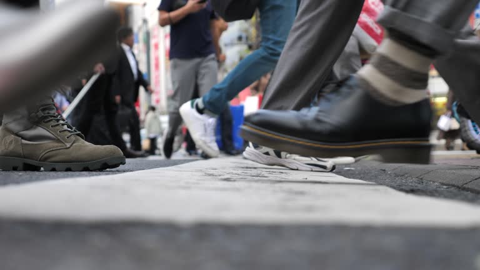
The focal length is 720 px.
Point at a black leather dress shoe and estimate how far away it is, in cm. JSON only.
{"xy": [347, 127], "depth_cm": 114.2}
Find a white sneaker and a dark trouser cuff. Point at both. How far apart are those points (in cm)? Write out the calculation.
White sneaker: at (287, 159), depth ~ 178.0 cm
Dark trouser cuff: at (418, 29), depth ~ 107.1 cm
Gap across the image ~ 26.1 cm
Depth gap = 178.0 - 107.1 = 70.9 cm
Straight-line distance = sqrt(gap across the image**2 + depth gap**2) = sqrt(26.1**2 + 70.9**2) = 75.6 cm
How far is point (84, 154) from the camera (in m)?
1.576
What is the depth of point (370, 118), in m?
1.141
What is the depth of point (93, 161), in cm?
158.4
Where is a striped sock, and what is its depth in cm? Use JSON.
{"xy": [395, 74], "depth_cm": 111.2}
